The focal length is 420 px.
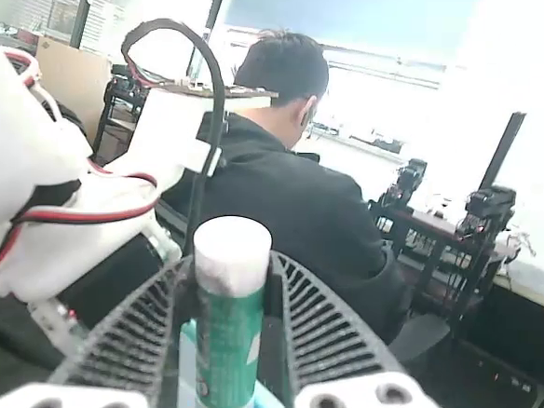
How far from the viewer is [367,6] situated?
7.101 feet

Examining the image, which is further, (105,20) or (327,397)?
(105,20)

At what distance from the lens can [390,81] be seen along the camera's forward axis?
6.746 ft

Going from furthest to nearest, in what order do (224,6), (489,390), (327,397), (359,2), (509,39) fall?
(224,6) > (359,2) > (509,39) > (489,390) > (327,397)

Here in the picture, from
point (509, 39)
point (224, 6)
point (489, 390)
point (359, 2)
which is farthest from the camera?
point (224, 6)

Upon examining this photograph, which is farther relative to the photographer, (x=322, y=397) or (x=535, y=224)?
(x=535, y=224)

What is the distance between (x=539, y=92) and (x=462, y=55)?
0.353 meters

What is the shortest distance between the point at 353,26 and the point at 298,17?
0.379 metres

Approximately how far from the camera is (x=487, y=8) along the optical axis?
179.8 centimetres

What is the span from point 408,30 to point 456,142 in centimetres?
61.1

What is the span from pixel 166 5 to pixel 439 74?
190.8 cm

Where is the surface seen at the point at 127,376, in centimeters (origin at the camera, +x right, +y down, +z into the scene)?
(-2.8, 3.3, 8.1)

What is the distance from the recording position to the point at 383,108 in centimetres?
206.7

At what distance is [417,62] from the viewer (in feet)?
6.523

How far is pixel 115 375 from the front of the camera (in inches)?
3.17

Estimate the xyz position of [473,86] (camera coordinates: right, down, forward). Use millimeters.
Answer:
(850, -498, 1812)

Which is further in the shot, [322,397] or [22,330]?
[22,330]

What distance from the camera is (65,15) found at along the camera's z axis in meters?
2.532

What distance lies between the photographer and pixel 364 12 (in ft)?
7.132

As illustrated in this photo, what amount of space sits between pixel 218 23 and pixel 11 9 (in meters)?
1.226

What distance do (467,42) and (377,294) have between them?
1.640 m

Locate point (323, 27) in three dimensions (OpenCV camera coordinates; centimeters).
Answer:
(28.3, -96.9, 231.3)

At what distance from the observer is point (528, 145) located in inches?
65.40
